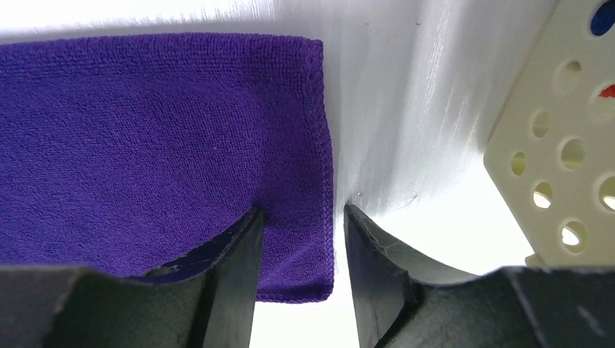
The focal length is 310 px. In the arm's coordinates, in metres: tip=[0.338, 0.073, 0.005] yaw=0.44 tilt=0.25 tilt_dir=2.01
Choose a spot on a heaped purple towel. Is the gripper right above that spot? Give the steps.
Heaped purple towel: pixel (165, 132)
Where the gripper would land: (302, 210)
Gap right in the image: about -0.052 m
Gap up in the image: about 0.043 m
Image right, in the arm's axes = (cos(yaw), sin(yaw)) = (cos(0.44), sin(0.44)) = (0.905, 0.426)
Image up, in the arm's axes = (-sin(yaw), cos(yaw)) = (-0.426, 0.905)
Move = gap right * image right + gap up * image up = -0.052 * (0.905, 0.426) + 0.043 * (-0.426, 0.905) = (-0.065, 0.017) m
New position = tip + move = (0.338, 0.073) + (-0.065, 0.017) = (0.273, 0.090) m
Distance to move = sqrt((-0.065)^2 + 0.017^2) = 0.067 m
Lined up (within 0.02 m)? 0.067 >= 0.02, so no
